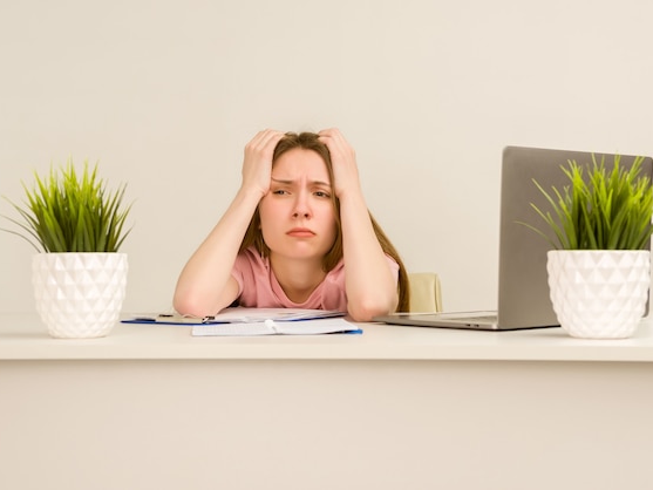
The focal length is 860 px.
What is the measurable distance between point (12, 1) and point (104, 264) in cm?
261

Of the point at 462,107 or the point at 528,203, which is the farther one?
the point at 462,107

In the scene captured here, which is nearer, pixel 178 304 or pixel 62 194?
pixel 62 194

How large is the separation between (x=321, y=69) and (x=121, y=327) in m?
2.17

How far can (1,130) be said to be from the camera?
3.41m

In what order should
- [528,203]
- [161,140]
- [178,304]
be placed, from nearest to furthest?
[528,203]
[178,304]
[161,140]

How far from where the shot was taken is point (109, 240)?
4.01ft

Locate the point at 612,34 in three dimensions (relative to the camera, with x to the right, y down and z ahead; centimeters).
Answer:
(115, -84, 343)

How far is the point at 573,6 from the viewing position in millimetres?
3437

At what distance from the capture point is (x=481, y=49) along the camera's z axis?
3.42 metres

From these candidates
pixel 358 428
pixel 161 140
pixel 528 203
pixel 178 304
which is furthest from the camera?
pixel 161 140

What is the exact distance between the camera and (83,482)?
3.47ft

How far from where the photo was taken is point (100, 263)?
119cm

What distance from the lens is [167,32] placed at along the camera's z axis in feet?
11.2

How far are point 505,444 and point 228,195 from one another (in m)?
2.47

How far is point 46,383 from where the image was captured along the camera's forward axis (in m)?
1.08

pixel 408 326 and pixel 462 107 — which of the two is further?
pixel 462 107

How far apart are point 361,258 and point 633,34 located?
6.87 feet

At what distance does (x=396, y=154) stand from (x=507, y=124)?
0.45 meters

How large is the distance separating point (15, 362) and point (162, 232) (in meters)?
2.37

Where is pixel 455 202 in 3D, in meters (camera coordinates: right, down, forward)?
(0.52, -0.17, 3.42)

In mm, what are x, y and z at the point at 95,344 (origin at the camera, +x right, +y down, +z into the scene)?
(-292, 125, 1083)

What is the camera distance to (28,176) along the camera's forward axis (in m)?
3.42
